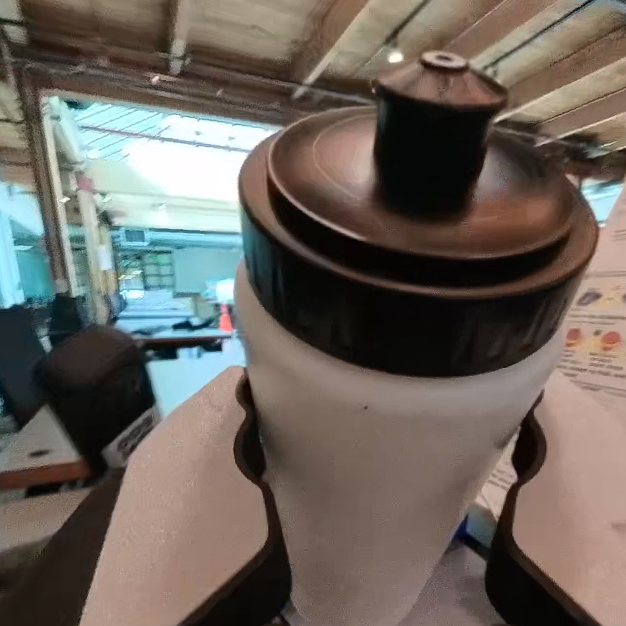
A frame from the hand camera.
measured depth of the point at [531, 341]:
71 mm
the point at [491, 208] depth from viewpoint:
72 mm
depth reading for the point at [130, 59]:
5275 mm
Euclidean distance the point at [571, 401] to the point at [491, 208]:
54 mm
range to the point at [401, 496]:
91 mm
measured depth of the point at [571, 401]:
95 mm
